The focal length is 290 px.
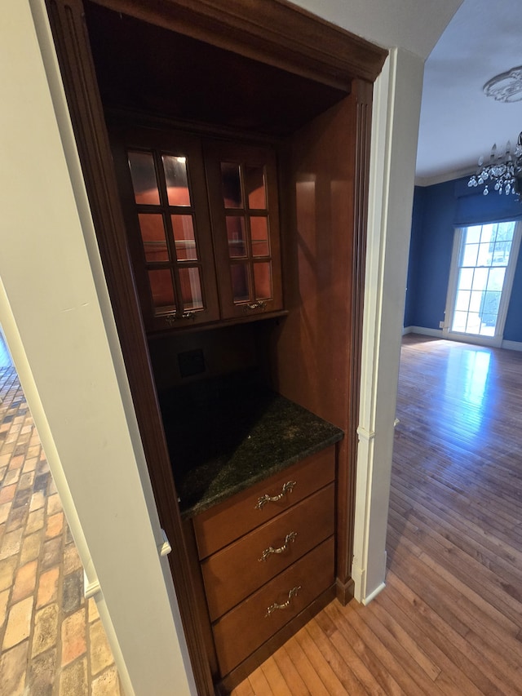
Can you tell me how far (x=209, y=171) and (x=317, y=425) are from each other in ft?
3.36

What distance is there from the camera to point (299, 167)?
1.06 metres

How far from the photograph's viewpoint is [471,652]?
118 centimetres

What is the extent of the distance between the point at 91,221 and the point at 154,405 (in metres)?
0.41

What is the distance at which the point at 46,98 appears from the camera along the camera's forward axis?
458 millimetres

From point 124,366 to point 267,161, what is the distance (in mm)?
923

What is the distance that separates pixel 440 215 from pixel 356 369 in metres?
5.52

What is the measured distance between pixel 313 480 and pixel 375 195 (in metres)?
1.02

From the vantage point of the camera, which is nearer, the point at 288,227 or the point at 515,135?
the point at 288,227

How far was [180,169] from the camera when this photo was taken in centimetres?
94

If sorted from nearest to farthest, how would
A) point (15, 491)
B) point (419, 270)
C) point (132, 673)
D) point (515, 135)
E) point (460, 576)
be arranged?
point (132, 673) < point (460, 576) < point (15, 491) < point (515, 135) < point (419, 270)

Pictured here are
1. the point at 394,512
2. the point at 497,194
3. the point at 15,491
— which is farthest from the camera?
the point at 497,194

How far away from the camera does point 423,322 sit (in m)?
5.77

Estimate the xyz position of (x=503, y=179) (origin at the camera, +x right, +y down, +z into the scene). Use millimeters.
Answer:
(2545, -1771, 3021)

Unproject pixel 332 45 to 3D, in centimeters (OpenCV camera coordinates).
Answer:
(18, -75, 71)

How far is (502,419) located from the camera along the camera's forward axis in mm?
2742

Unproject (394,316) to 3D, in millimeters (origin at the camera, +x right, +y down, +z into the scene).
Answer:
(469, -112, 1013)

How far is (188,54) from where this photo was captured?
65 cm

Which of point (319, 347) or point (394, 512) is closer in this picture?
point (319, 347)

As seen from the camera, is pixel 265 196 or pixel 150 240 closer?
pixel 150 240

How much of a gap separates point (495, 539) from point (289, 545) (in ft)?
4.49

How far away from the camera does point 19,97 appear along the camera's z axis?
1.44 feet

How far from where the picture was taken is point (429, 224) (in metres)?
5.28
